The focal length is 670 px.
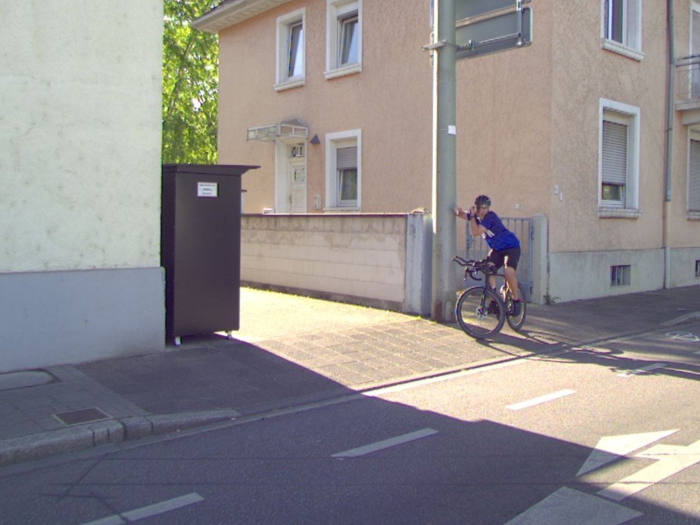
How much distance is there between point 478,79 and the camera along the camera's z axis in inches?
524

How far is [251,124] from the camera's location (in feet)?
63.4

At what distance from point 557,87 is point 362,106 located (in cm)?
499

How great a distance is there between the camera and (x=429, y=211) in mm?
9926

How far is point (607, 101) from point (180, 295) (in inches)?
385

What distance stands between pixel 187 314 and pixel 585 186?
8.55 meters

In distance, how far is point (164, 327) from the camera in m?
7.19

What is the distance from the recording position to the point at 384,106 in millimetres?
15221

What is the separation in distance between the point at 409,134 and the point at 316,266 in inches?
173

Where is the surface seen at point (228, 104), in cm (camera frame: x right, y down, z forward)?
(-371, -464, 2020)

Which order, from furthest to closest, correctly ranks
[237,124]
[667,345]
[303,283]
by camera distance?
1. [237,124]
2. [303,283]
3. [667,345]

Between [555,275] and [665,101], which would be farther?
[665,101]

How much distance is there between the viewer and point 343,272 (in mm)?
11301

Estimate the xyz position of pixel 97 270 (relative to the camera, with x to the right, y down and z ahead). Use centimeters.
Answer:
(-254, 7, 666)

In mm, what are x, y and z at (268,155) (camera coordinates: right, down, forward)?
(-2320, -2898, 18748)

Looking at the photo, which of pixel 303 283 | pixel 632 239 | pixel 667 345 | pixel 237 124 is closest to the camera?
pixel 667 345

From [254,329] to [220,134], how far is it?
13430 mm

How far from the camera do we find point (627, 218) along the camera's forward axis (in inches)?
556

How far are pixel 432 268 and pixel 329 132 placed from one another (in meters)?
7.61

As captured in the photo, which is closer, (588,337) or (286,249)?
(588,337)

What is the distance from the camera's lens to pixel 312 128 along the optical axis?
17201mm

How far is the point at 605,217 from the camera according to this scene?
1348cm

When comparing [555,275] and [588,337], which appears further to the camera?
[555,275]
